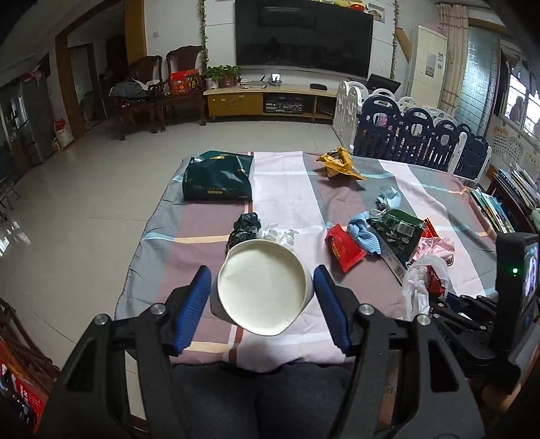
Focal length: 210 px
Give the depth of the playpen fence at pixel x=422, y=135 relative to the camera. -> 126 centimeters
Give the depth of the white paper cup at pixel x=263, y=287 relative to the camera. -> 10 centimeters
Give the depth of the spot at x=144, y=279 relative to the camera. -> 29 centimeters
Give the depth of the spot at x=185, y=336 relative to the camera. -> 7 centimeters
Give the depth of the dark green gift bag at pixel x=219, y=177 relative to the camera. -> 42 centimeters
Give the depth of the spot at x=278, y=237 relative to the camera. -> 34 centimeters
